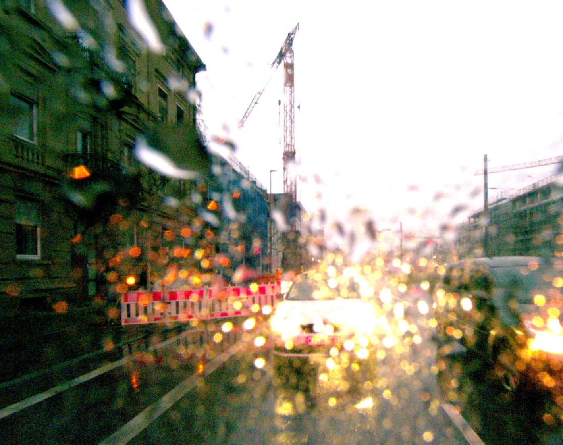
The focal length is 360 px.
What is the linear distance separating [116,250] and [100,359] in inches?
373

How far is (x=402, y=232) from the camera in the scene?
211 ft

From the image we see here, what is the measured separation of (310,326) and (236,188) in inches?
931

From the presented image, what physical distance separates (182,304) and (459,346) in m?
7.70

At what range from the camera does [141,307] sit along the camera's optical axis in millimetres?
10293

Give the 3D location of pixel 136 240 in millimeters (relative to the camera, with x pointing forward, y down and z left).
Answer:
(18243, 979, 6525)

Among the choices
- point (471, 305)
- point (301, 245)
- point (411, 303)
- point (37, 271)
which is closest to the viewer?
point (471, 305)

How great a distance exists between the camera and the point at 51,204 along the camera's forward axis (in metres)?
13.3

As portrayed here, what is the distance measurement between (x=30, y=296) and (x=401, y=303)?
12.6 metres

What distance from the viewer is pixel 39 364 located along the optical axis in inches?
282

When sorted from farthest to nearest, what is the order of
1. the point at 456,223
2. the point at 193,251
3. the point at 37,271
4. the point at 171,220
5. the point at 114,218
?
the point at 456,223 > the point at 193,251 > the point at 171,220 > the point at 114,218 > the point at 37,271

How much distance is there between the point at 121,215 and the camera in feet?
54.0

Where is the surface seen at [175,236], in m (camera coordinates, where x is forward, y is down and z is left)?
(21.81, 0.93, 5.72)

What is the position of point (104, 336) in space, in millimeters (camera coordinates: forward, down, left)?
(9712, 2934, 4372)

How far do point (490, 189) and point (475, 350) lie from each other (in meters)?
24.7

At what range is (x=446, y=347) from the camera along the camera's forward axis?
20.4ft

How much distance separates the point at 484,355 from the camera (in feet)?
13.6

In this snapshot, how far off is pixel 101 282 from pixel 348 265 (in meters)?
29.9

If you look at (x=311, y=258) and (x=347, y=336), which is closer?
(x=347, y=336)

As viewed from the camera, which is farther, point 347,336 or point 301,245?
point 301,245

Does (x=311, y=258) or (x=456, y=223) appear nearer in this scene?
(x=456, y=223)

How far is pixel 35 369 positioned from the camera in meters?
6.79

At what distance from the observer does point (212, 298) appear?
35.4 ft
